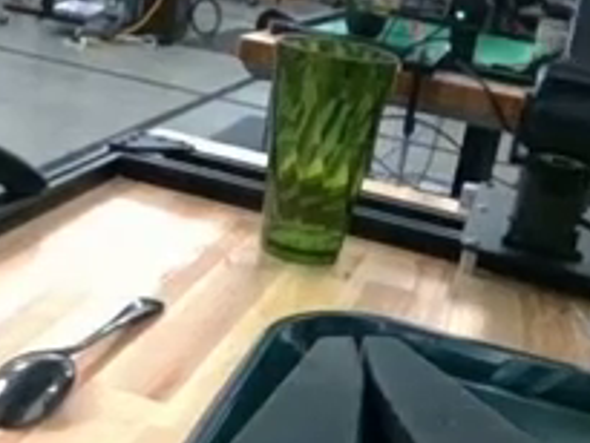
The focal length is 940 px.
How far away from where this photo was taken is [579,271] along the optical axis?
2.360ft

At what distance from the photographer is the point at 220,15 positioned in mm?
5785

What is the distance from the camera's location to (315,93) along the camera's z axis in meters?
0.66

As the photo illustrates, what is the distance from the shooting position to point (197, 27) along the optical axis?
5.83 m

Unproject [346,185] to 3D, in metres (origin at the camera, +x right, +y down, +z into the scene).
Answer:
(0.038, -0.027, 0.689)

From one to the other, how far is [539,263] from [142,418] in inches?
15.13

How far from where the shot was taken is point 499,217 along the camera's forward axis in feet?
2.59

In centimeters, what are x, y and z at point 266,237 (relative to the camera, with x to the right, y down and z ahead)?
(-2.2, 1.2, 71.0)

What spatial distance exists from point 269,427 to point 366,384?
0.01 meters

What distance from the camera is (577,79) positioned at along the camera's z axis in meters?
0.70

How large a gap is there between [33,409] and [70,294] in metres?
0.14

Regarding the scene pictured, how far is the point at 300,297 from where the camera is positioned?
2.080 ft

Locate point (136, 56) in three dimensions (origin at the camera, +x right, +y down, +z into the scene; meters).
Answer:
(-0.905, -0.944, 5.310)

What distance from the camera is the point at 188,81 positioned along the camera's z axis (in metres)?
4.96

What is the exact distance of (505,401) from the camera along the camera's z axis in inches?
20.97

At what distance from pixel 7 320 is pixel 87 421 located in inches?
4.45

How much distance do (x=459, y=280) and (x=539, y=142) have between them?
0.12 m

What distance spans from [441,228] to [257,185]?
0.16 metres
